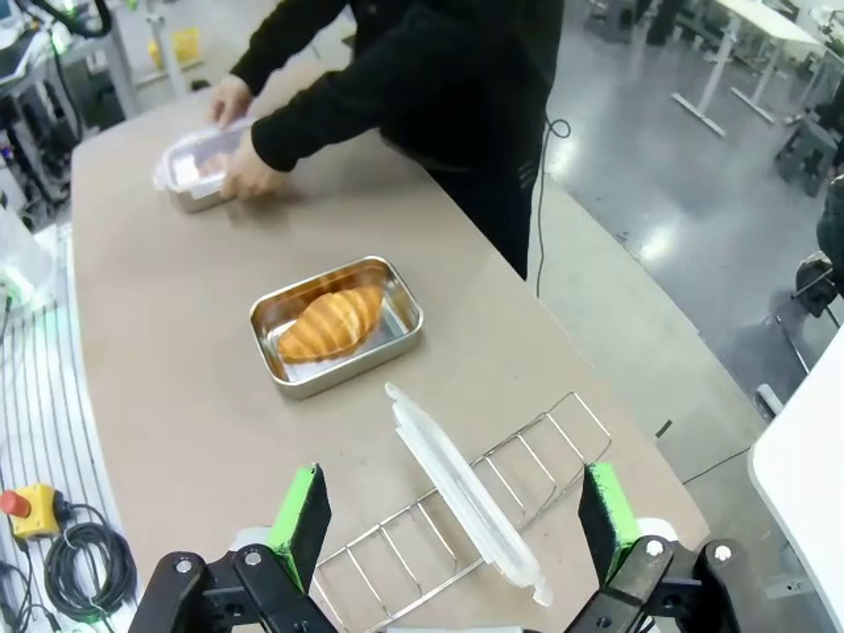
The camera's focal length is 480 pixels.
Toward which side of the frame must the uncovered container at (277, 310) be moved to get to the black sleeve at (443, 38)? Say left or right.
right
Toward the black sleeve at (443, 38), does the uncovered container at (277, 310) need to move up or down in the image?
up
